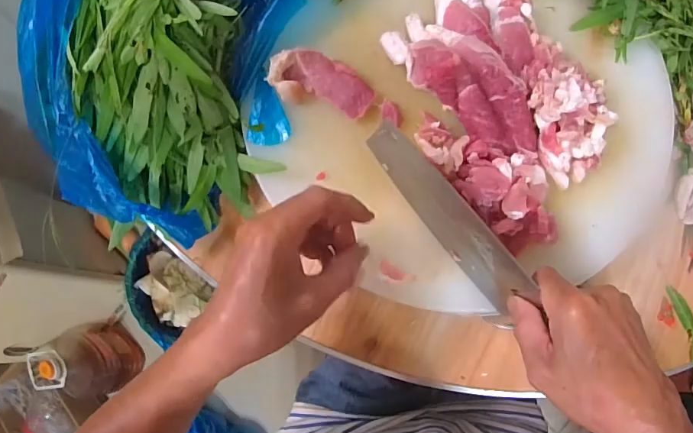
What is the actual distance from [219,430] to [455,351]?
2.716ft

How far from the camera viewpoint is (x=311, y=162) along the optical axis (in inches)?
16.22

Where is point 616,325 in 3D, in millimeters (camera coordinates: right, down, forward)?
(166, 73, 253)

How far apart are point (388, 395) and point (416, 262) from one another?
0.199 m

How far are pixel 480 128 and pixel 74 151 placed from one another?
1.179ft

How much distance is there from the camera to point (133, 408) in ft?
1.018

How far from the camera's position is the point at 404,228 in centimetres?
39.5

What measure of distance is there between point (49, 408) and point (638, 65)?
144.9 centimetres

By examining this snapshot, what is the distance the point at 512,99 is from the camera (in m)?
0.373

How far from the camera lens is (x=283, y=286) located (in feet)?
0.966

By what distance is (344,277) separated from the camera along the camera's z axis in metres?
0.324

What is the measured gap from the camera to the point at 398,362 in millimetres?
405

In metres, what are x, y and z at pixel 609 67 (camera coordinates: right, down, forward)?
(0.257, -0.138, 0.389)

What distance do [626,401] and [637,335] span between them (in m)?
0.047

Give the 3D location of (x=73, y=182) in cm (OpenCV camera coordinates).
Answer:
(-24.6, -2.4, 37.3)

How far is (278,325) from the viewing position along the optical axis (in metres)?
0.297

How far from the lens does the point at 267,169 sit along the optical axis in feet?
1.341
